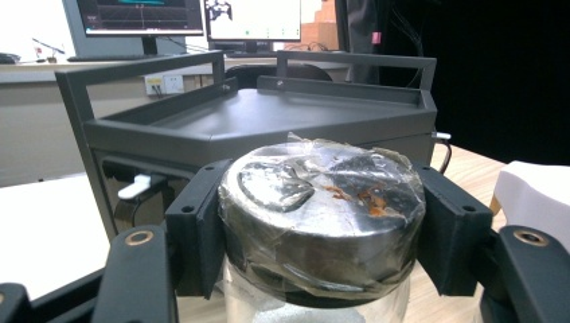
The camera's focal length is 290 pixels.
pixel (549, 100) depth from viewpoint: 111.4 cm
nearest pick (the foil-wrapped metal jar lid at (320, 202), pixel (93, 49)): The foil-wrapped metal jar lid at (320, 202)
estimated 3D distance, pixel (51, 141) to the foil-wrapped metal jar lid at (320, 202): 163.3 cm
